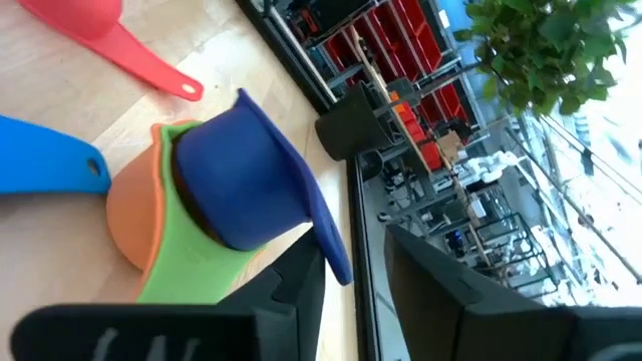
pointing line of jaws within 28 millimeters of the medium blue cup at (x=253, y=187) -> No.
